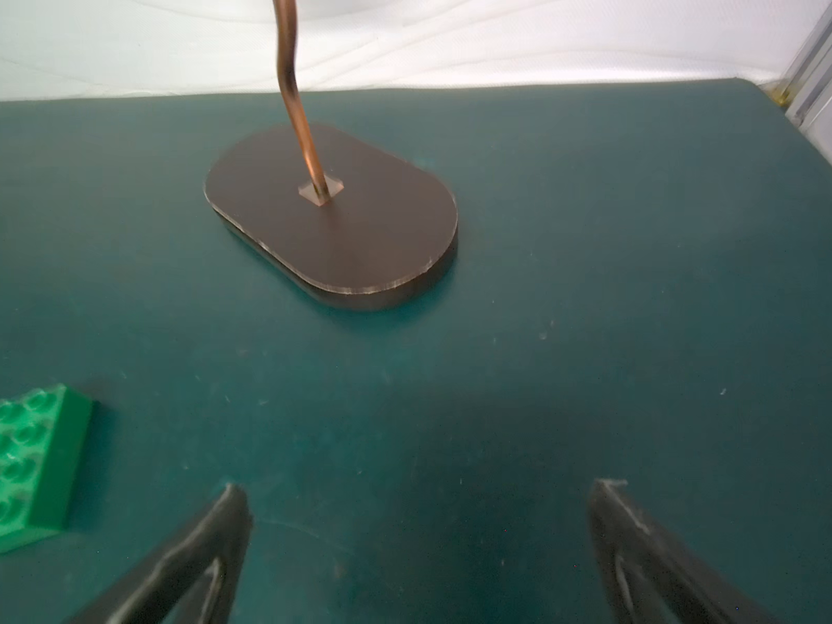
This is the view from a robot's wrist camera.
The green lego brick appears at a camera distance of 17.0 centimeters.
Compared with the jaws, the green lego brick is off to the left.
